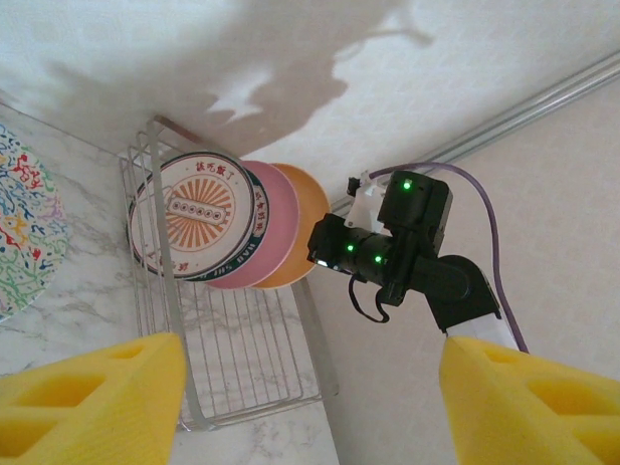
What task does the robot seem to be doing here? Handling plates at a rack
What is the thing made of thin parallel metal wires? It is a metal wire dish rack.
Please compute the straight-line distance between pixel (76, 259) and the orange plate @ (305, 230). 29.3 centimetres
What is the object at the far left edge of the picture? A plate with colorful squiggles
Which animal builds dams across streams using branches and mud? A beaver
